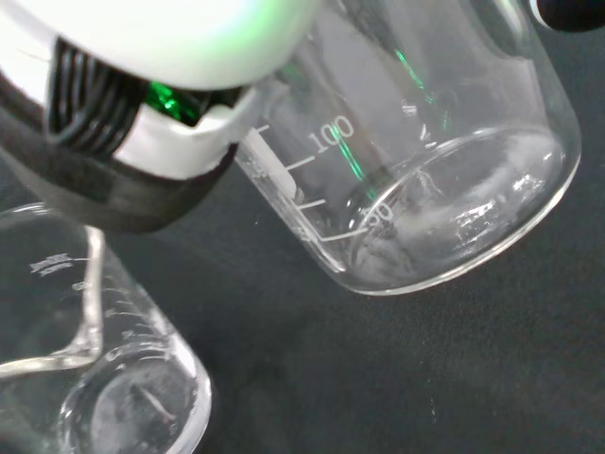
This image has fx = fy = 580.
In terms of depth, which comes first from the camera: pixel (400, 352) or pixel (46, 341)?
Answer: Pixel (400, 352).
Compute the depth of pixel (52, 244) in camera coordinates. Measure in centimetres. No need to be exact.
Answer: 34 cm.
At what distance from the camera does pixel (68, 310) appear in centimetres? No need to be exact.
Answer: 30 cm.
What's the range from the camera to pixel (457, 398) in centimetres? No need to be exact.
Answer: 22 cm.
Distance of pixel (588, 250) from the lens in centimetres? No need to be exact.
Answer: 25 cm.
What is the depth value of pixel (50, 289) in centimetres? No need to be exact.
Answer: 31 cm.
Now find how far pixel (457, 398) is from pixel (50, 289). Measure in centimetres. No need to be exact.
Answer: 22 cm.
